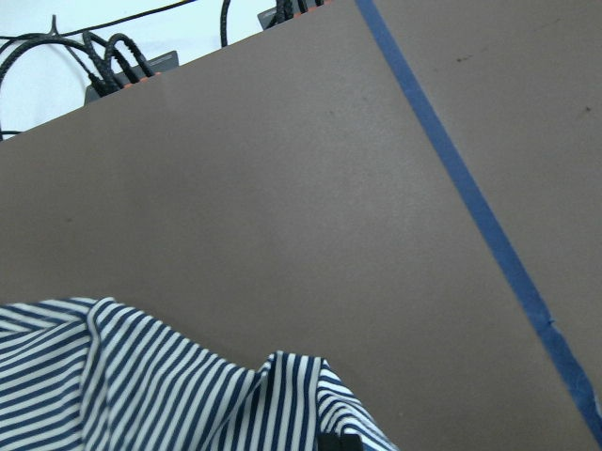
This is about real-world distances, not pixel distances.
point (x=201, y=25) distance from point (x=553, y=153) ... 33.6 cm.
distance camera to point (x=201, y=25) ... 41.8 cm.
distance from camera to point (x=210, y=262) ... 23.6 cm.
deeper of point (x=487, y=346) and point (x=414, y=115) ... Point (x=414, y=115).
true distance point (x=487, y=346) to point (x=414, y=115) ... 12.8 cm.
